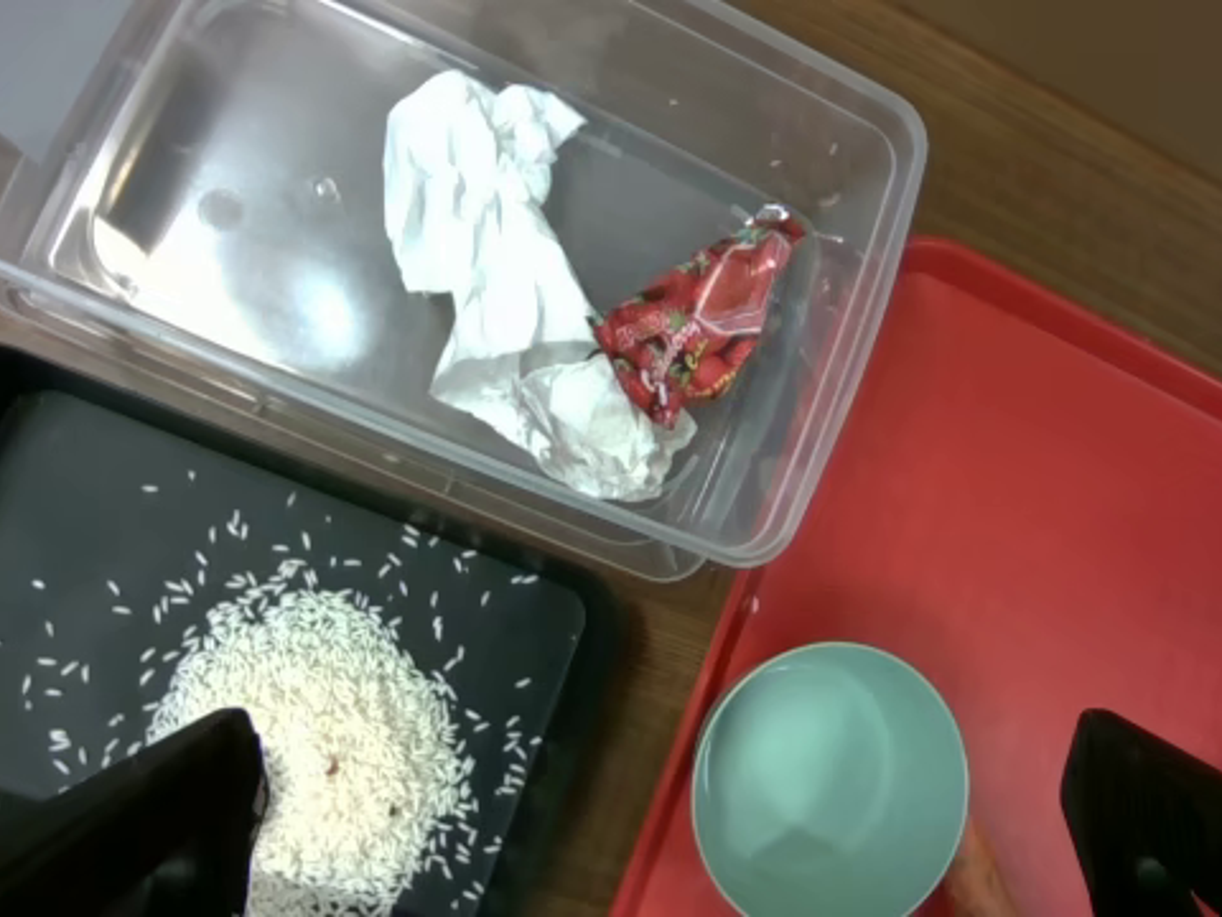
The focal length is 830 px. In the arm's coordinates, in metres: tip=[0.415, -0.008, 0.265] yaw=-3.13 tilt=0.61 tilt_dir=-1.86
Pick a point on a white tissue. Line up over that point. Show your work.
White tissue: at (474, 141)
Spot straight below the gripper: (538, 614)
Offset right in the image ≈ -0.034 m
Offset up in the image ≈ 0.191 m
Image right, in the arm's axes = (cos(yaw), sin(yaw)) = (cos(-3.13), sin(-3.13)) = (-1.000, -0.012)
Image up, in the arm's axes = (-sin(yaw), cos(yaw)) = (0.012, -1.000)
Move = offset right × image right + offset up × image up = -0.034 × (-1.000, -0.012) + 0.191 × (0.012, -1.000) = (0.036, -0.191) m
Target = tip + move = (0.415, -0.008) + (0.036, -0.191) = (0.451, -0.199) m
Distance to move = √(0.036² + (-0.191)²) = 0.194 m
Already lined up (within 0.02 m)? 0.194 ≥ 0.02, so no
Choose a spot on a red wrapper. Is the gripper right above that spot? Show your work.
Red wrapper: at (678, 340)
Spot straight below the gripper: (538, 614)
Offset right in the image ≈ 0.054 m
Offset up in the image ≈ 0.116 m
Image right, in the arm's axes = (cos(yaw), sin(yaw)) = (cos(-3.13), sin(-3.13)) = (-1.000, -0.012)
Image up, in the arm's axes = (-sin(yaw), cos(yaw)) = (0.012, -1.000)
Move = offset right × image right + offset up × image up = 0.054 × (-1.000, -0.012) + 0.116 × (0.012, -1.000) = (-0.053, -0.117) m
Target = tip + move = (0.415, -0.008) + (-0.053, -0.117) = (0.362, -0.125) m
Distance to move = √((-0.053)² + (-0.117)²) = 0.128 m
Lined up (within 0.02 m)? 0.128 ≥ 0.02, so no
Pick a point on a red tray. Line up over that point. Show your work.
Red tray: at (1062, 538)
Spot straight below the gripper: (538, 614)
Offset right in the image ≈ 0.261 m
Offset up in the image ≈ 0.036 m
Image right, in the arm's axes = (cos(yaw), sin(yaw)) = (cos(-3.13), sin(-3.13)) = (-1.000, -0.012)
Image up, in the arm's axes = (-sin(yaw), cos(yaw)) = (0.012, -1.000)
Move = offset right × image right + offset up × image up = 0.261 × (-1.000, -0.012) + 0.036 × (0.012, -1.000) = (-0.261, -0.039) m
Target = tip + move = (0.415, -0.008) + (-0.261, -0.039) = (0.154, -0.047) m
Distance to move = √((-0.261)² + (-0.039)²) = 0.264 m
Already lined up (within 0.02 m)? 0.264 ≥ 0.02, so no
